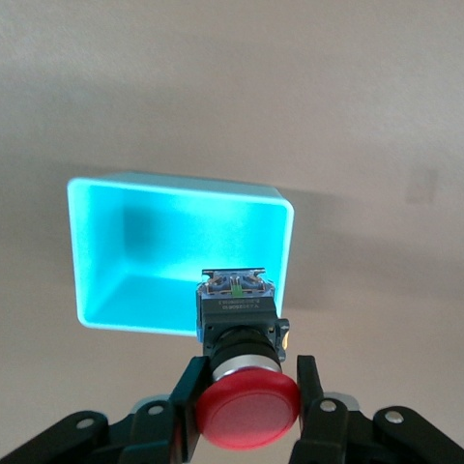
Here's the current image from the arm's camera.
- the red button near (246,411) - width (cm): 3.6
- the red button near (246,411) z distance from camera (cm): 12.8
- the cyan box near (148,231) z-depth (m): 0.322
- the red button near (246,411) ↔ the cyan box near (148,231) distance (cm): 22.7
